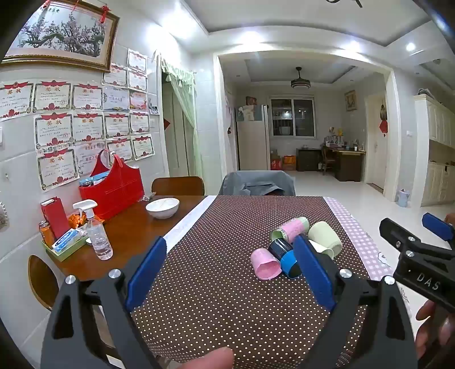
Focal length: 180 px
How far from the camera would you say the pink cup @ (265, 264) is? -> Approx. 38.7 cm
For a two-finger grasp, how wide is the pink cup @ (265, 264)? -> Approx. 6.1 cm
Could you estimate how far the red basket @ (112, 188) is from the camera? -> Approx. 81.3 cm
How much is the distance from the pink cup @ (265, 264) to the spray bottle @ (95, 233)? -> Approx. 53.9 cm
